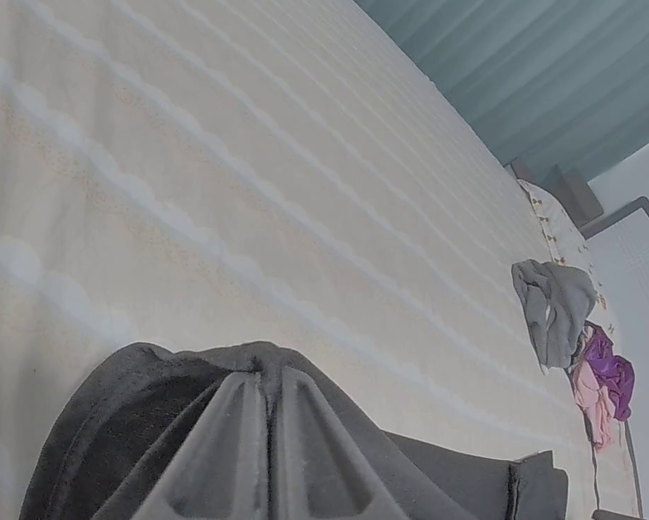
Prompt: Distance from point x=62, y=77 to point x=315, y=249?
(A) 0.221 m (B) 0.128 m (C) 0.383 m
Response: (A)

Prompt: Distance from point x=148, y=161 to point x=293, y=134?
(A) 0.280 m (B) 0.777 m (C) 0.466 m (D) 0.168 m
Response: (D)

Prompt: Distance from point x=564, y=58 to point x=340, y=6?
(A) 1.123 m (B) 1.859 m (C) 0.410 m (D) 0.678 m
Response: (A)

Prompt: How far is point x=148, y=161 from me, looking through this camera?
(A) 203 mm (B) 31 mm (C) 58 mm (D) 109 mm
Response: (A)

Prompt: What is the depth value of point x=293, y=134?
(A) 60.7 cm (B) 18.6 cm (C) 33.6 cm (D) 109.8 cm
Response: (C)

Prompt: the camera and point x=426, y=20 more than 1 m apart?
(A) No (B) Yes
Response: (B)

